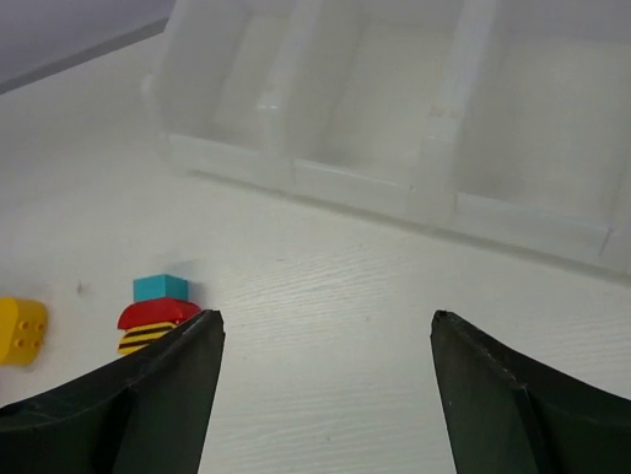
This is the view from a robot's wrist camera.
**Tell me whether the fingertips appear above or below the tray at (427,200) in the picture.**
below

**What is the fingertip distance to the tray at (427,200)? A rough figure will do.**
19 centimeters

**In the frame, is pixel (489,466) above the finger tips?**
no

